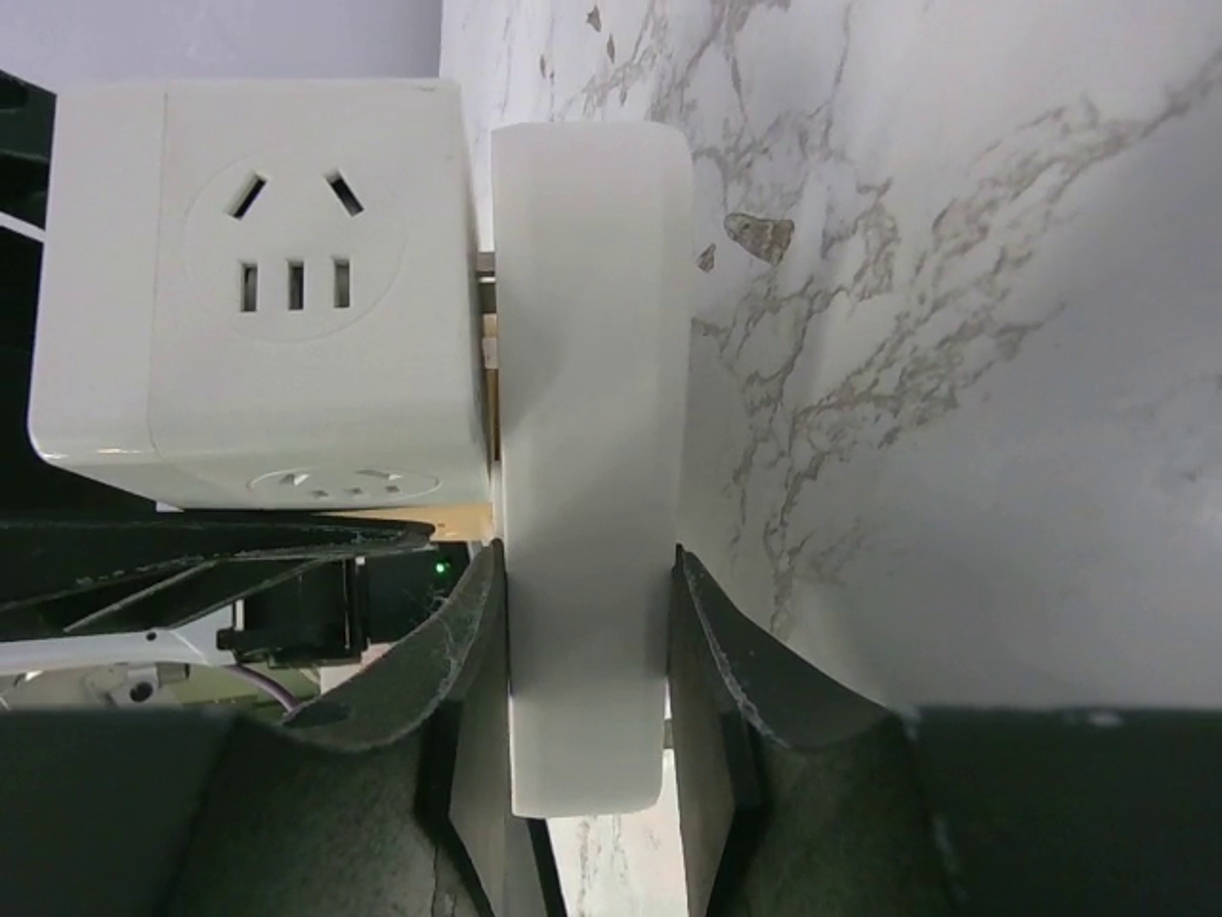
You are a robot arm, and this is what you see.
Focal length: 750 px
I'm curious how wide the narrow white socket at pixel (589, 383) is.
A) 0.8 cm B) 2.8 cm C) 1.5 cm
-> B)
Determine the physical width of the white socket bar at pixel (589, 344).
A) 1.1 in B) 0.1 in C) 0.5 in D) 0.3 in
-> A)
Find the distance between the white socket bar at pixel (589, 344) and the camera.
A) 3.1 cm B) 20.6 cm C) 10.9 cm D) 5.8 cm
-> C)
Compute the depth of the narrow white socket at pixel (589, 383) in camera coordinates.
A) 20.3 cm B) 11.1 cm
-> B)
